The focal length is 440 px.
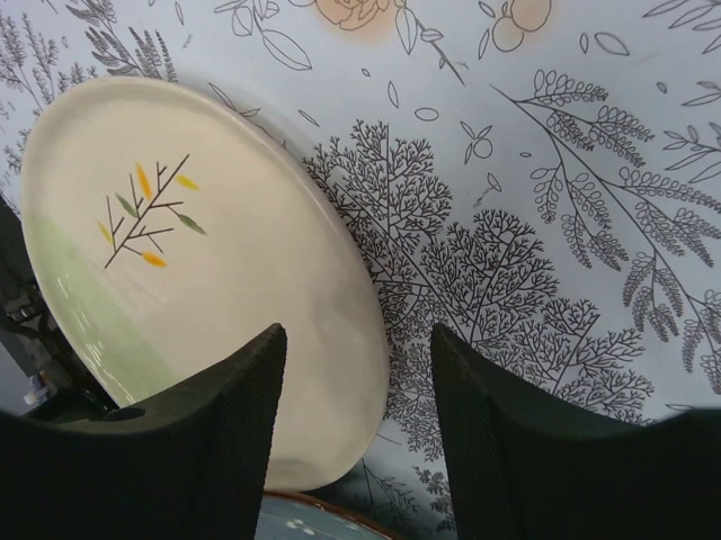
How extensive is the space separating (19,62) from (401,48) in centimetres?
18.7

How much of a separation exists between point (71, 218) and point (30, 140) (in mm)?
42

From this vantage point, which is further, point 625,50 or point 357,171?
point 357,171

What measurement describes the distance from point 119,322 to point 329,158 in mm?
170

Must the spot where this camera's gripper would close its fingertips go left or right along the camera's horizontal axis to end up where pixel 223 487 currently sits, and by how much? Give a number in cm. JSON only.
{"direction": "left", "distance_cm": 2.5}

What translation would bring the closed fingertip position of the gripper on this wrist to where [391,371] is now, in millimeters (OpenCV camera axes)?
(14, 21, 35)

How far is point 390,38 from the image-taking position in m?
0.130

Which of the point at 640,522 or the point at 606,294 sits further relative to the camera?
the point at 606,294

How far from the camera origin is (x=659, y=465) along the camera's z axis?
4.0cm

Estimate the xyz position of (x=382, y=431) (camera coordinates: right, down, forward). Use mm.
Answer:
(10, 71, 201)

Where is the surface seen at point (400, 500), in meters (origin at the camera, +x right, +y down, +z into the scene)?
(0.019, 0.110, 0.215)

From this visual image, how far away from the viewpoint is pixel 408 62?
0.130 meters

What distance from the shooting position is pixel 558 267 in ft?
0.447

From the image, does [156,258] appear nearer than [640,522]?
No

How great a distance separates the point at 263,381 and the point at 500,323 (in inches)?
3.29

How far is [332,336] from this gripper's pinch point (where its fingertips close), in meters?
0.042

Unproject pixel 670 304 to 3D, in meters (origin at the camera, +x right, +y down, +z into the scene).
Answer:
(0.090, 0.009, 0.127)

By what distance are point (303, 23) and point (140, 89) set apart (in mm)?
71

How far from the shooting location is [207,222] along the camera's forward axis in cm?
18.4

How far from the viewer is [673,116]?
0.357 ft

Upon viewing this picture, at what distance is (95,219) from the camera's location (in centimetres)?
21.7

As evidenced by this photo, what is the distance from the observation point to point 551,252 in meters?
0.135

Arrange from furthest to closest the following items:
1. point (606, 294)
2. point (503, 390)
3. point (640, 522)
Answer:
point (606, 294) → point (503, 390) → point (640, 522)

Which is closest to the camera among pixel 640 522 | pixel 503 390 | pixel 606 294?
pixel 640 522

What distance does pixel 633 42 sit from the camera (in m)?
0.106

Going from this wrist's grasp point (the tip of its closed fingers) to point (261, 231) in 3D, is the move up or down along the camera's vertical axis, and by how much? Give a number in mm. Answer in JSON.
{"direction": "up", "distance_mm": 36}

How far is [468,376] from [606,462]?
0.050 metres
